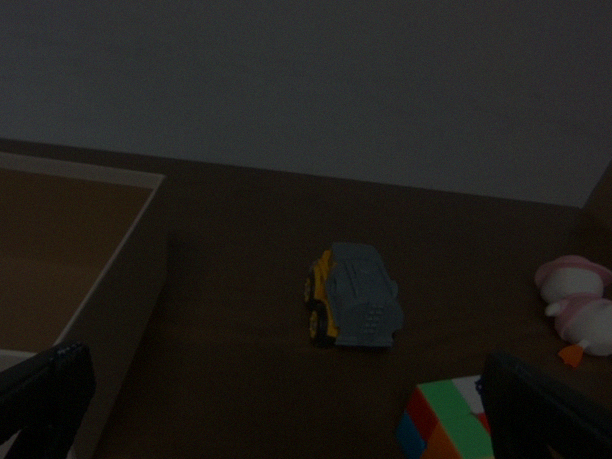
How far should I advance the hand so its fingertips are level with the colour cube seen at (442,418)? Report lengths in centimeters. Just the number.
9.7
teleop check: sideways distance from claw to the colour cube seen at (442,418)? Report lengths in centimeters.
9.0 right
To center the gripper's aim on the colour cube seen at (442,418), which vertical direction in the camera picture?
down
